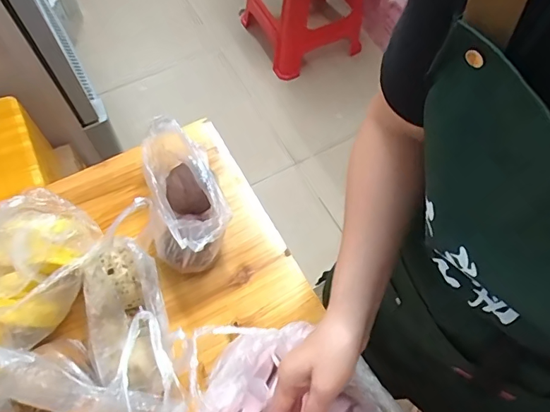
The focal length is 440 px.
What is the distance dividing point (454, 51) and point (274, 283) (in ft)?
1.440

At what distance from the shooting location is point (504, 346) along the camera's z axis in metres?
0.427

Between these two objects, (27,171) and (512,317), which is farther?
(27,171)

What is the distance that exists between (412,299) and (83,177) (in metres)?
0.501

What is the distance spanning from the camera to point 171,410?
1.357ft

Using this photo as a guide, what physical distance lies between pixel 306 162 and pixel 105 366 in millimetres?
1176

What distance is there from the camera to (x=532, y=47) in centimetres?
23.4

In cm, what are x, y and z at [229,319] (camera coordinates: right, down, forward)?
(-6.3, 15.6, 60.5)

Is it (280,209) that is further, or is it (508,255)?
(280,209)

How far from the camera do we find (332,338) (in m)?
0.397

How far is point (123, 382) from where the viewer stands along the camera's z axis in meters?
0.412

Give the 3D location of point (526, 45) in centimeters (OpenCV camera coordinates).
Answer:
(13.5, -8.6, 23.7)

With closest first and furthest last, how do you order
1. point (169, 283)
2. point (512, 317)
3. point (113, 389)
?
point (512, 317)
point (113, 389)
point (169, 283)

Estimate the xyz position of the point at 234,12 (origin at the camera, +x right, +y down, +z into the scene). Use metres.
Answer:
(-0.192, -0.908, 2.070)

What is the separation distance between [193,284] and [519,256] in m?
0.444

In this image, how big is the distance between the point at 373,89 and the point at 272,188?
45.98 inches

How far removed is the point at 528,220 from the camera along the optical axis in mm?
265

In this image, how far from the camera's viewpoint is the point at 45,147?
3.575ft

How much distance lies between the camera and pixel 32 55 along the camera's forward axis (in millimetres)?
932

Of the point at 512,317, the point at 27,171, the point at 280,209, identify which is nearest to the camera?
the point at 512,317

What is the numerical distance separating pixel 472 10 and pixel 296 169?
4.324 ft

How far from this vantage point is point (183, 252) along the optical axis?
59.1 centimetres

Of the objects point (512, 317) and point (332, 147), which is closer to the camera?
point (512, 317)
